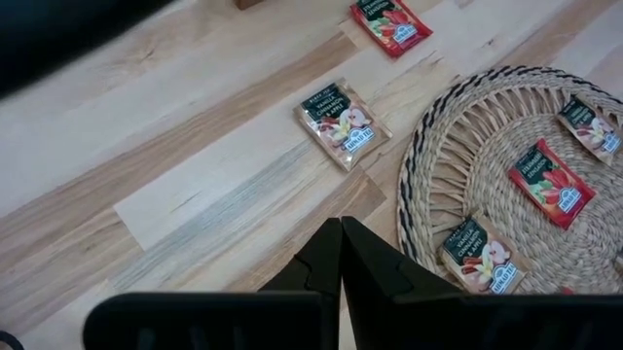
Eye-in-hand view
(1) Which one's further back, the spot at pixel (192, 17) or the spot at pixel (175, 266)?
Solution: spot at pixel (192, 17)
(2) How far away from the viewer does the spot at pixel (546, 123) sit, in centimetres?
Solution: 32.3
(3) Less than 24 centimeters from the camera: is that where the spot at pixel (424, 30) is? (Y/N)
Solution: N.
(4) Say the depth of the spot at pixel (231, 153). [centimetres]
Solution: 25.7
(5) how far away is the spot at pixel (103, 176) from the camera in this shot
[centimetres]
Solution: 23.3
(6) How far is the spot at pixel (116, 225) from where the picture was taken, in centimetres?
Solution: 22.5
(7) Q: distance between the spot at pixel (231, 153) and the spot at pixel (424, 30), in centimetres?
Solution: 24.0
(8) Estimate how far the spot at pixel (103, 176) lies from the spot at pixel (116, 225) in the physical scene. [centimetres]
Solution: 3.9
